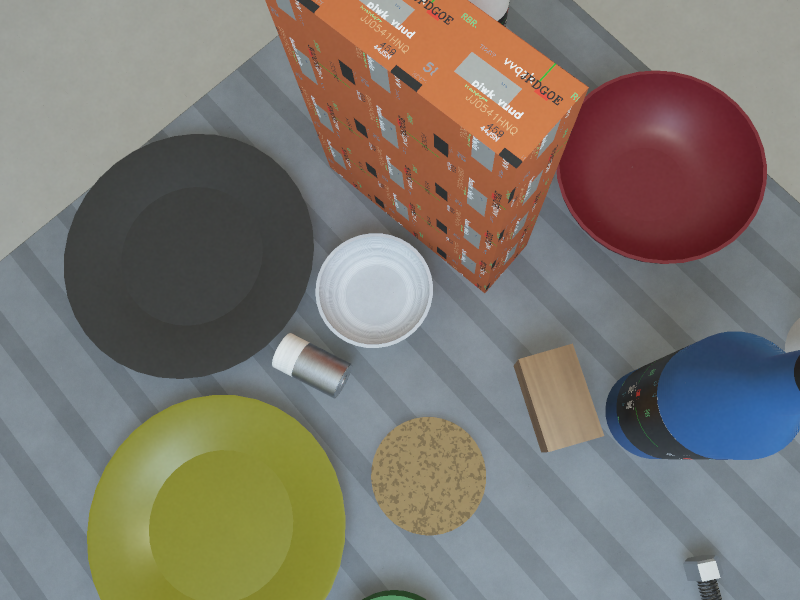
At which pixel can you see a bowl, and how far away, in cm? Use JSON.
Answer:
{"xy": [374, 290], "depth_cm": 63.5}

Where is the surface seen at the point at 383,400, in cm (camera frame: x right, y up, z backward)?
(-1.4, -8.8, -61.7)

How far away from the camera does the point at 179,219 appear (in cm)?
66.1

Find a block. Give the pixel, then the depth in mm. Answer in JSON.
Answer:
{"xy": [557, 398], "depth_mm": 566}

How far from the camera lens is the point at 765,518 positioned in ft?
1.895

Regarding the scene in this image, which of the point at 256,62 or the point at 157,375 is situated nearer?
the point at 157,375

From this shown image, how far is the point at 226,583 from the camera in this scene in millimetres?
588

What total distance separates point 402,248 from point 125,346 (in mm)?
261

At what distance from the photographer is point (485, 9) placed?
56.7 cm

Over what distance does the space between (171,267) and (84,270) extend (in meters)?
0.078

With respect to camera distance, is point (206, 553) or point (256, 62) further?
point (256, 62)

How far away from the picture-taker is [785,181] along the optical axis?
1609 millimetres

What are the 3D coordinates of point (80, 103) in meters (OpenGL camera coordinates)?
(-0.794, 0.488, -1.760)

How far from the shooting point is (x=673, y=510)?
1.914ft

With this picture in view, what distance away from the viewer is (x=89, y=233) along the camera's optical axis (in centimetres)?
65.4

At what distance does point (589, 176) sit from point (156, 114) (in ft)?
4.544

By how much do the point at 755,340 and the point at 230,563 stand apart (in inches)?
17.26

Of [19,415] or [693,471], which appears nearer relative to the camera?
[693,471]

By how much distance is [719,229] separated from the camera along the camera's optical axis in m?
0.606
